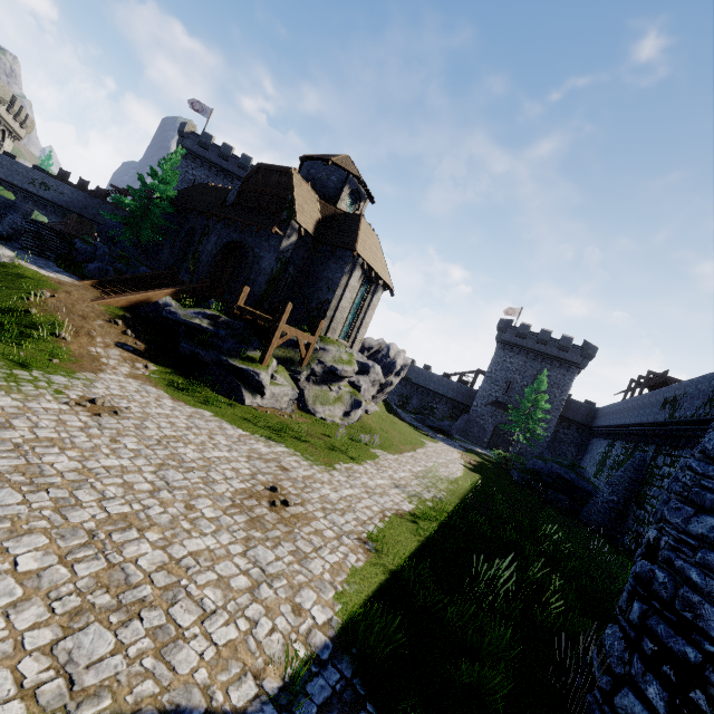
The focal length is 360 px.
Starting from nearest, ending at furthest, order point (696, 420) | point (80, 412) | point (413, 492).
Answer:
point (80, 412) < point (413, 492) < point (696, 420)

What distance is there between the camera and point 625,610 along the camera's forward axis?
661cm

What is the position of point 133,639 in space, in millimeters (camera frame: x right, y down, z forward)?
(-2558, 3234, 4082)

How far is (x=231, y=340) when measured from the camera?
55.4ft

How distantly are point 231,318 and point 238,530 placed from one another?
40.7 ft

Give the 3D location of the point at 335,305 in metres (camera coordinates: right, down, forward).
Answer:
(-1.39, -3.32, 22.88)

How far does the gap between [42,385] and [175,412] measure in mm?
3327

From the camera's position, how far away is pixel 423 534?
9.80 meters

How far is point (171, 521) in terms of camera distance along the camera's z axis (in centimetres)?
612

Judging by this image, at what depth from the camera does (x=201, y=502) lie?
705 centimetres

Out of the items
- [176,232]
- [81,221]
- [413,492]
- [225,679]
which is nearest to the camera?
[225,679]

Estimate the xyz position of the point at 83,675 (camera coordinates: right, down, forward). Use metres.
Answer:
(-2.74, 3.19, 3.57)

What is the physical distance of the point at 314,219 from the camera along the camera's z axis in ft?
76.2

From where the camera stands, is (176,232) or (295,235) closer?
(295,235)

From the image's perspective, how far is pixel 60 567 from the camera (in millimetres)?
4488

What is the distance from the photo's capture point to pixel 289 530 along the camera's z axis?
292 inches

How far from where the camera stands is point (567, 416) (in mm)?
45812

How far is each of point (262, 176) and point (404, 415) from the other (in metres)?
26.3

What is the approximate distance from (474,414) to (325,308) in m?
33.1

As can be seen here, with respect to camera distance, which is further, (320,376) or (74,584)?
(320,376)

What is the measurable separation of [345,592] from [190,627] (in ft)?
9.06

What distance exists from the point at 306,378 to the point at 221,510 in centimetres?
1257

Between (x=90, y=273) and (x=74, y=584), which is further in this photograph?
(x=90, y=273)
